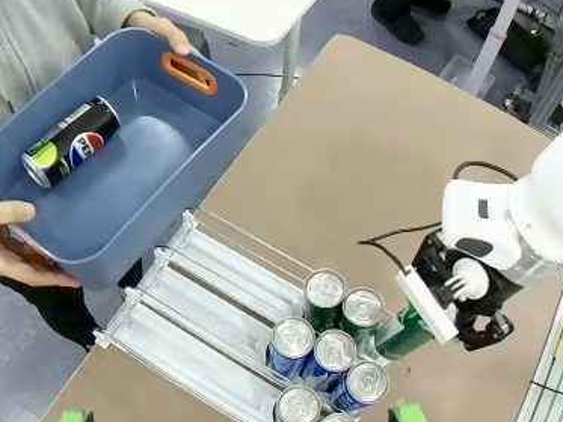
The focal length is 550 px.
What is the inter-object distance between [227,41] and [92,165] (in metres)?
1.83

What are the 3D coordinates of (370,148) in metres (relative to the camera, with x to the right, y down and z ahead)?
(0.157, -0.111, 0.948)

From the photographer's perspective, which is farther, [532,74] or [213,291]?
[532,74]

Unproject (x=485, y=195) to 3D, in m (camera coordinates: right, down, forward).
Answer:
(0.185, -0.016, 0.470)

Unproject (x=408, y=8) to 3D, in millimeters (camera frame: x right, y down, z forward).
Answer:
(582, -924, 2318)

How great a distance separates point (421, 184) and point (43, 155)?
24.42 inches

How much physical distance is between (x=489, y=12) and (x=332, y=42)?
182.3 centimetres

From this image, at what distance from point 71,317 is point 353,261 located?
0.69m

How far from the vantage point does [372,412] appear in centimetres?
72.7

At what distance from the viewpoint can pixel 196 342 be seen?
749 mm

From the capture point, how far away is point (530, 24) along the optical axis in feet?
8.28

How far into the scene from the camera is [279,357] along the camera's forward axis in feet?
2.08

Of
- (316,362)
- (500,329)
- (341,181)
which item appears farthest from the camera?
(341,181)

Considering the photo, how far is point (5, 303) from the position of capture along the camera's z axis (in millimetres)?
1646

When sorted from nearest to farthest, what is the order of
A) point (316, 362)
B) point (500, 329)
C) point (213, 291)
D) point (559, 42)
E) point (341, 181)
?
1. point (500, 329)
2. point (316, 362)
3. point (213, 291)
4. point (341, 181)
5. point (559, 42)

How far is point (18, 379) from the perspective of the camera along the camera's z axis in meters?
1.53

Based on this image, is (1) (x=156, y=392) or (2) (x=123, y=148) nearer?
(2) (x=123, y=148)

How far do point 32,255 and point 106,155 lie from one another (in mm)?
159

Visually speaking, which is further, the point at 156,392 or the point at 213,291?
the point at 213,291

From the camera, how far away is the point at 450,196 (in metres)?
0.48

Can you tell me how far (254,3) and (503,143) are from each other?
0.59 meters

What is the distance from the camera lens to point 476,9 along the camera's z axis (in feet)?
8.38

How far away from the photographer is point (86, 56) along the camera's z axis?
1.955ft
